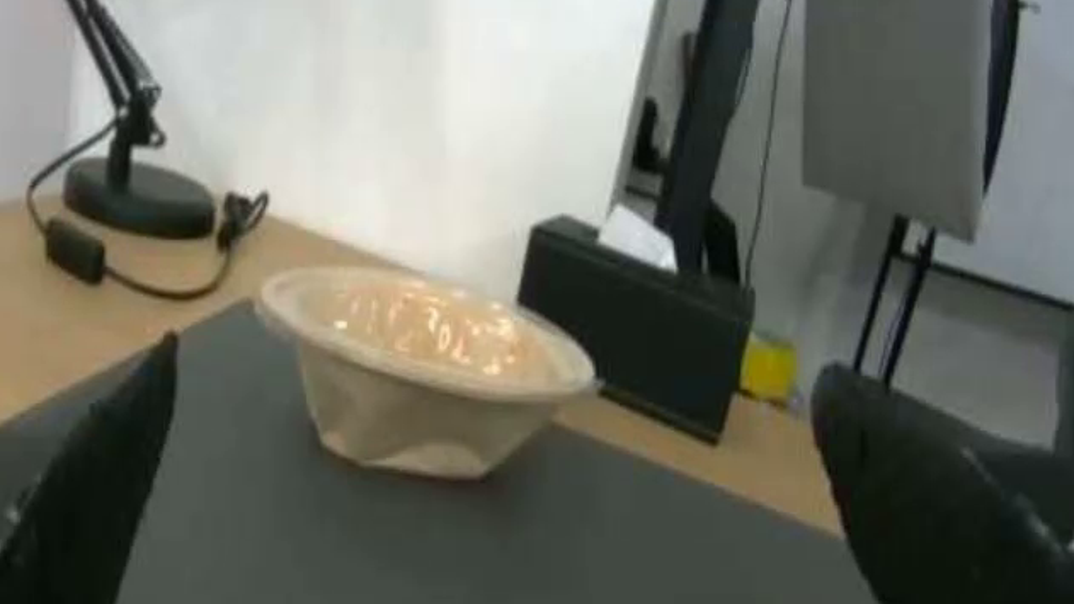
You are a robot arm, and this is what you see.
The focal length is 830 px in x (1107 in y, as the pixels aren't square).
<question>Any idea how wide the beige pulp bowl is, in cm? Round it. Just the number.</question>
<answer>16</answer>
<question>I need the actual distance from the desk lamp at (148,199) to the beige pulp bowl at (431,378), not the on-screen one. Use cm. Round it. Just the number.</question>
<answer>45</answer>
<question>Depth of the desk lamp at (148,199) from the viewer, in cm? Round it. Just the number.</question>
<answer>79</answer>
